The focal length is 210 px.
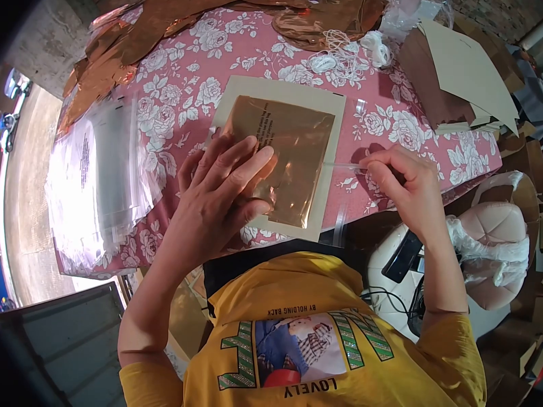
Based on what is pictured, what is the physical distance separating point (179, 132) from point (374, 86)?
0.940 ft

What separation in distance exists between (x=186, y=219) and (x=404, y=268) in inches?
24.43

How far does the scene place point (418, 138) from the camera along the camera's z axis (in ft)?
0.78

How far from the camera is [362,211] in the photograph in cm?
23.5

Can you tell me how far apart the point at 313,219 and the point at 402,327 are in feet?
2.11

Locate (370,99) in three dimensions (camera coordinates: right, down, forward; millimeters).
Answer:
(137, -147, 243)

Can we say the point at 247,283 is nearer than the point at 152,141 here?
No

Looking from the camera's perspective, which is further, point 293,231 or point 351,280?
point 351,280

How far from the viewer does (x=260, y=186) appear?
243 millimetres

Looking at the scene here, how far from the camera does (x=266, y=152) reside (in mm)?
217

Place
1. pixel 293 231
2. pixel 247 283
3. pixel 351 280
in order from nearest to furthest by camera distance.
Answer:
pixel 293 231 → pixel 247 283 → pixel 351 280

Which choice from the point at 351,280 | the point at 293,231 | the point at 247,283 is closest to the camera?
the point at 293,231

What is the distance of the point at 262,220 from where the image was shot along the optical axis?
24.1 cm

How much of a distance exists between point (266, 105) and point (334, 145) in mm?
99

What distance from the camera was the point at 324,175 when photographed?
0.776 feet

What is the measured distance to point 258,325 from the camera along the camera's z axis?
211 millimetres

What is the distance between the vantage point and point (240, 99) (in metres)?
0.25

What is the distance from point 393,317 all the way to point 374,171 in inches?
23.89

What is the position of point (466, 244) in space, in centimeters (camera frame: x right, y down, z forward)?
(63.8, 14.7, 45.1)

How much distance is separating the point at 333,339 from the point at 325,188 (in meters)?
0.17

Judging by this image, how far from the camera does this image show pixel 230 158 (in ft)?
0.71

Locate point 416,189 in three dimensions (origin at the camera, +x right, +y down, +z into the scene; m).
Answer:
(0.147, -0.013, 0.175)
